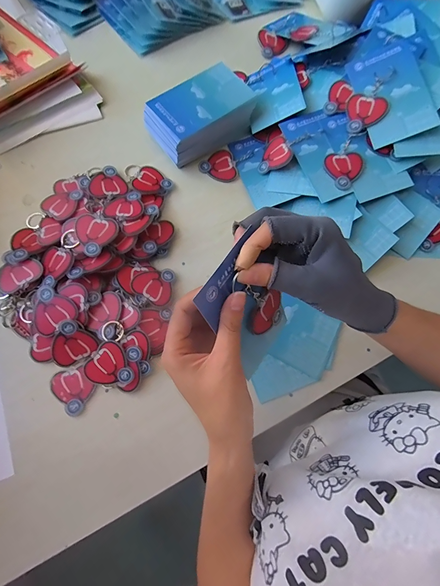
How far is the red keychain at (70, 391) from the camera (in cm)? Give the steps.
Edges: (56, 373), (82, 412)
True size ≈ 5.3 cm
Apparent size = √((82 - 56)² + (412 - 373)²) = 47 px
Focal length ≈ 300 px
Distance from the camera = focal length × true size / apparent size = 300 × 5.3 / 47 = 33.8 cm
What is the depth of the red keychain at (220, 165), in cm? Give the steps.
Edges: (199, 171), (231, 154)
True size ≈ 5.1 cm
Apparent size = √((231 - 199)² + (171 - 154)²) = 36 px
Distance from the camera = focal length × true size / apparent size = 300 × 5.1 / 36 = 42.5 cm
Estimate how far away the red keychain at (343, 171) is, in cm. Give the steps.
Edges: (323, 166), (364, 166)
True size ≈ 5.3 cm
Apparent size = 364 - 323 = 41 px
Distance from the camera = focal length × true size / apparent size = 300 × 5.3 / 41 = 38.8 cm
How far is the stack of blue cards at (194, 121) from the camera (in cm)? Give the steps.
Edges: (155, 140), (251, 89)
True size ≈ 15.5 cm
Apparent size = √((251 - 155)² + (140 - 89)²) = 109 px
Distance from the camera = focal length × true size / apparent size = 300 × 15.5 / 109 = 42.7 cm
